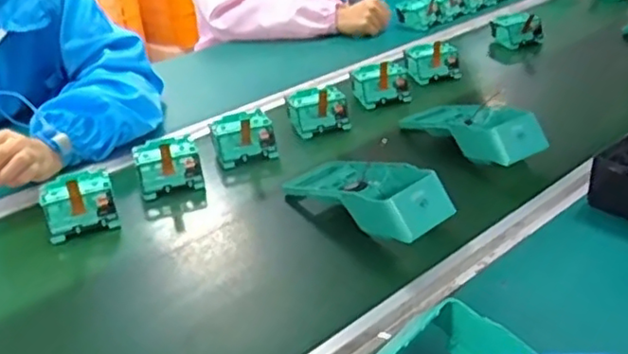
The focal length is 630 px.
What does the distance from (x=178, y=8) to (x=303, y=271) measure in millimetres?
1904

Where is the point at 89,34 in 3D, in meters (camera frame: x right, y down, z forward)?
(-0.330, -0.209, 0.926)

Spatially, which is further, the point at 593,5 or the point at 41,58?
the point at 593,5

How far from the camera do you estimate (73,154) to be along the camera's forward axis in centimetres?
79.4

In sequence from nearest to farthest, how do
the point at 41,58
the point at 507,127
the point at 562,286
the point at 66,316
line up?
the point at 562,286 → the point at 66,316 → the point at 507,127 → the point at 41,58

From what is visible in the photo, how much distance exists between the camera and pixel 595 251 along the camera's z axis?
0.592 meters

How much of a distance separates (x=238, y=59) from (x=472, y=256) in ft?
2.361

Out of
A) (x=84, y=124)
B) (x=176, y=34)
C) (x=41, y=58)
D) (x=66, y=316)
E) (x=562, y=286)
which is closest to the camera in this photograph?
(x=562, y=286)

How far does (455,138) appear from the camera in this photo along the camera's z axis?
2.480 ft

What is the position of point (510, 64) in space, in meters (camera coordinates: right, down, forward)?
(0.328, -0.188, 1.059)

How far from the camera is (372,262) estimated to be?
0.621 meters

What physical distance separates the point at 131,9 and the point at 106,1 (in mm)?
100

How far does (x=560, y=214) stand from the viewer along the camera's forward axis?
0.643 meters

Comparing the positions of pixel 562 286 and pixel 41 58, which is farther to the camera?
pixel 41 58

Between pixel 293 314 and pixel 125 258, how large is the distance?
184 mm

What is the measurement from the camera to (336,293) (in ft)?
2.051

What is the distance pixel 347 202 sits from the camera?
63.8cm

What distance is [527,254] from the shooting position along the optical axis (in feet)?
1.930

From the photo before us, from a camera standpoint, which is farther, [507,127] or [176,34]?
[176,34]

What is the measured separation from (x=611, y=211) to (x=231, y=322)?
393 millimetres

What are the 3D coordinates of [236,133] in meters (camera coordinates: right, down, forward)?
(-0.097, -0.054, 0.793)

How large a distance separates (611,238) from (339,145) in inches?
14.49

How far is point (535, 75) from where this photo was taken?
3.610 ft
